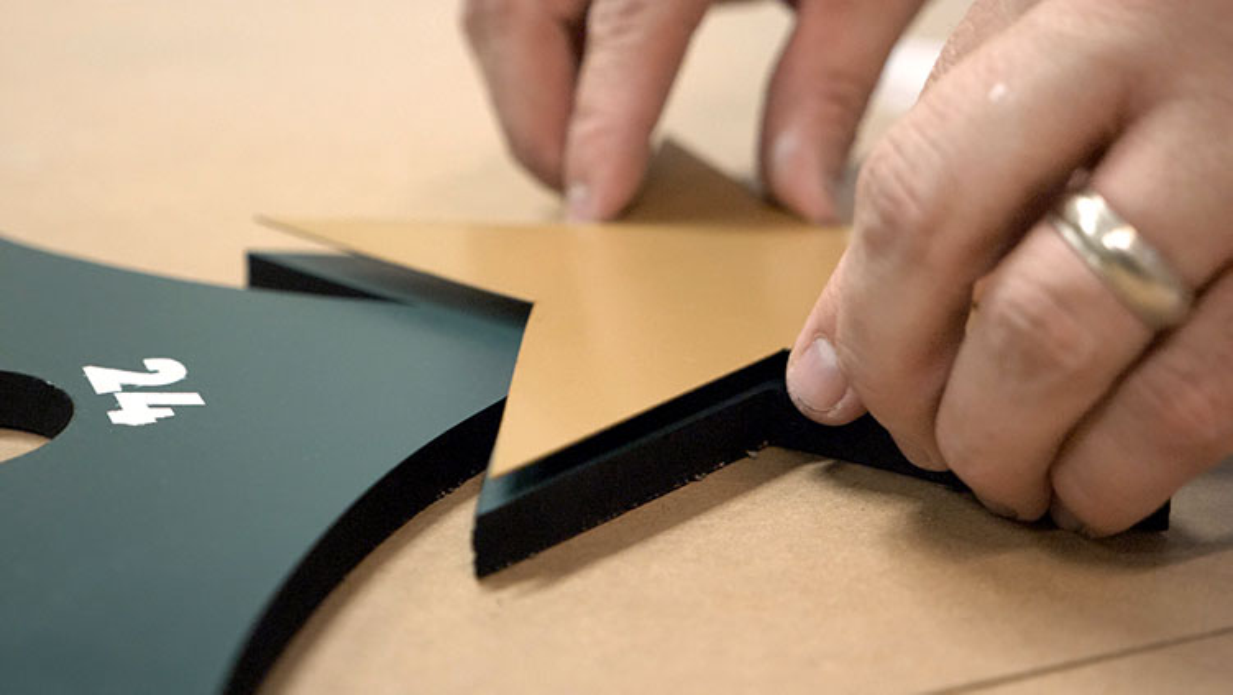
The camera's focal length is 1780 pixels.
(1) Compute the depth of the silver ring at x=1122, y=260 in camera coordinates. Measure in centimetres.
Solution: It's about 22.9 cm away.
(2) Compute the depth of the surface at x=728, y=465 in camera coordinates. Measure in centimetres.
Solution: It's 28.1 cm away.
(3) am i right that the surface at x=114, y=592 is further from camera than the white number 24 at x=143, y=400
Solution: No
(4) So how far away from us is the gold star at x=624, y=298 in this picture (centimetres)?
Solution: The camera is 30.3 cm from the gold star at x=624, y=298.
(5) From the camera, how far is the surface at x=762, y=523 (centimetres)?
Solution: Its depth is about 26.5 cm.
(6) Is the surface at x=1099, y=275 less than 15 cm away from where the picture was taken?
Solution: No
